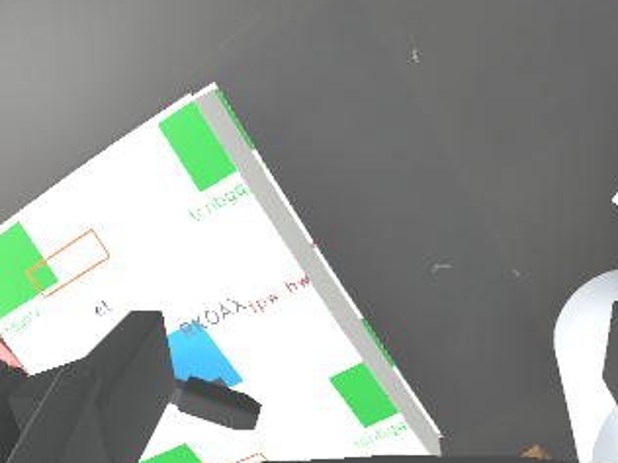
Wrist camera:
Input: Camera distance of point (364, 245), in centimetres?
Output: 23.7 cm, roughly.
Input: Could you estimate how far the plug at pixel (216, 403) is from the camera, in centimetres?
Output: It's roughly 21.2 cm from the lens.
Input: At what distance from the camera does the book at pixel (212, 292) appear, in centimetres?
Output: About 21.1 cm.
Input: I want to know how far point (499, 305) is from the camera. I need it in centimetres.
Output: About 24.2 cm.
